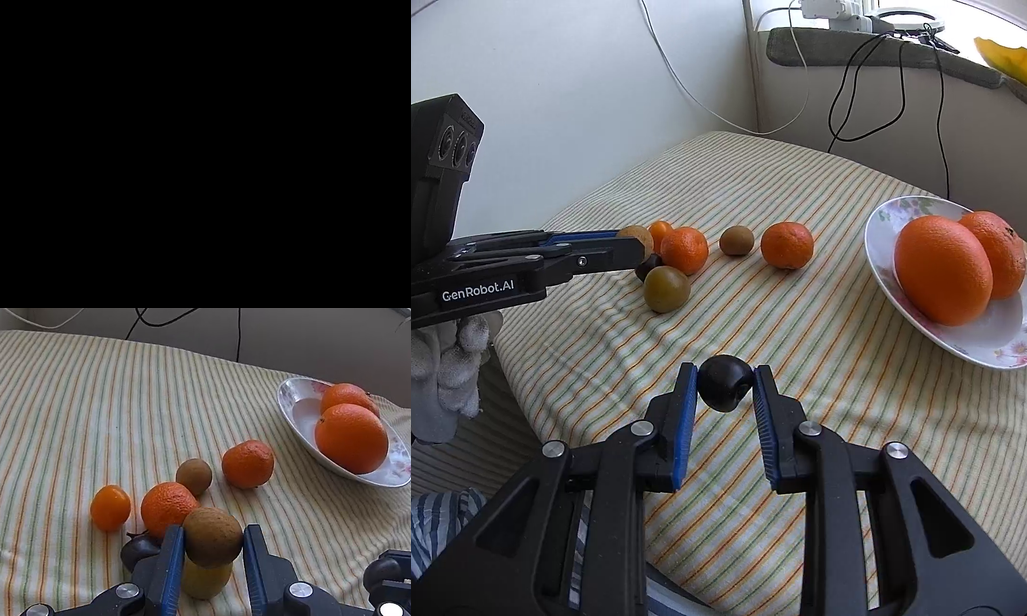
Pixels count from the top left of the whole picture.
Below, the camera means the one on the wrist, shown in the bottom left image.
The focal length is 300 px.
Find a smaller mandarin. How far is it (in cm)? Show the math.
Location: (111, 507)
Edges: (95, 494), (124, 523)
Span in pixels = sqrt((124 - 95)**2 + (523 - 494)**2) = 41 px
True span ~ 2.3 cm
Depth = focal length * true span / span in pixels = 300 * 2.3 / 41 = 16.8 cm
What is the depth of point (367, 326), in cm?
54.0
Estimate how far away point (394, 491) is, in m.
0.292
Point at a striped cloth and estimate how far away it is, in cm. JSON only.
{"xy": [1, 435], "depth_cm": 19.1}
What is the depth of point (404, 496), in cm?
28.8
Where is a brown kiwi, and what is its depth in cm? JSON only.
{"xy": [213, 536], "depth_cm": 11.4}
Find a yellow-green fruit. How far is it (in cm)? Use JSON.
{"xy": [207, 582], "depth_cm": 14.3}
